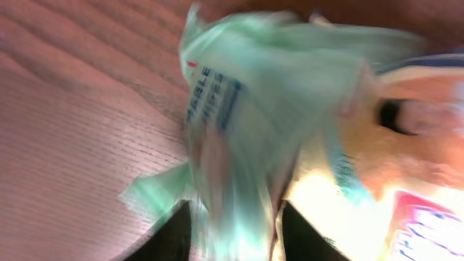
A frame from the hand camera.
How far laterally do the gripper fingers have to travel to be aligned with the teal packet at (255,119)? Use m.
Right: 0.010 m
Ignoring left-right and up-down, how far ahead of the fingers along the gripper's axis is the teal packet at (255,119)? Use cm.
2.3 cm
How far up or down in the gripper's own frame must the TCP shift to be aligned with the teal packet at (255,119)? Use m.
Up: 0.032 m
